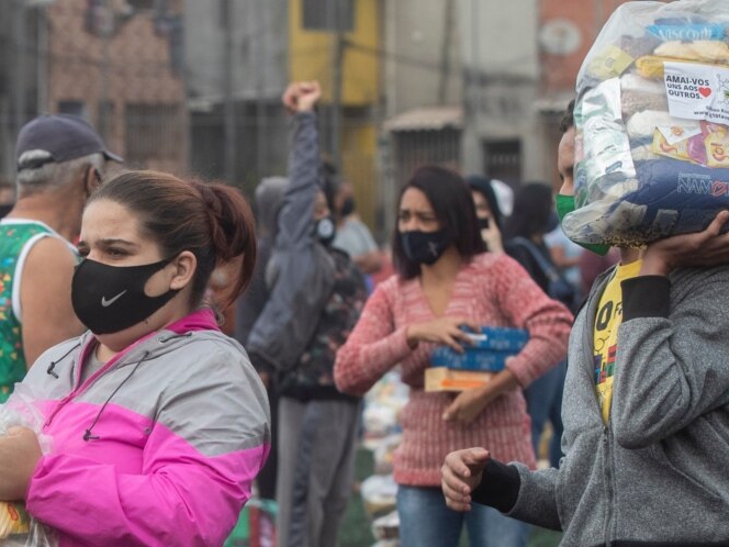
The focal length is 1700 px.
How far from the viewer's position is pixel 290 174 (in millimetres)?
7066

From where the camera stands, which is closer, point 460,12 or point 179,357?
point 179,357

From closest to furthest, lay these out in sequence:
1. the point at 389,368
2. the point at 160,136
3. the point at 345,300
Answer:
the point at 389,368, the point at 345,300, the point at 160,136

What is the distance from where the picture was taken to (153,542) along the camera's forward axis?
118 inches

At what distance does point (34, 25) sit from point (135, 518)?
31.9 meters

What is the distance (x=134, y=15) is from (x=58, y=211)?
100 feet

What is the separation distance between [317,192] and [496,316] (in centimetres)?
144

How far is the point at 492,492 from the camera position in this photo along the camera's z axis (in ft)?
12.2

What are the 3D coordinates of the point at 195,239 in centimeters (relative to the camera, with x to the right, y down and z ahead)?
(-34, -7, 338)

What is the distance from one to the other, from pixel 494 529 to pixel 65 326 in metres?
1.79

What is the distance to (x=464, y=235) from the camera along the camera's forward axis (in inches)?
229

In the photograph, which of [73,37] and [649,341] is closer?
[649,341]

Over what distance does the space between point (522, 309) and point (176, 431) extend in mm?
2840

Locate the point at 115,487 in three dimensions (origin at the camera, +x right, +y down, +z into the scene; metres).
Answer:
(-0.44, 0.38, 2.99)

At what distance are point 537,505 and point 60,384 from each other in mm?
1085

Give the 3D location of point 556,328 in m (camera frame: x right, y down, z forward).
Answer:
(0.65, 0.19, 5.76)

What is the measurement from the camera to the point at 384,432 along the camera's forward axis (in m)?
13.2

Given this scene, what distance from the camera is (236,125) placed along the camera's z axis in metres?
34.3

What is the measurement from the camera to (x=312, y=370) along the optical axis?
7.11 meters

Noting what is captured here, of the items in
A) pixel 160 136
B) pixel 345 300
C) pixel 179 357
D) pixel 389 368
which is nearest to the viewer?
pixel 179 357

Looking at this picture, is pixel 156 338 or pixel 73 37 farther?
pixel 73 37

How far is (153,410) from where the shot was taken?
3.16 metres

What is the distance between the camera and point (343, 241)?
36.1 feet
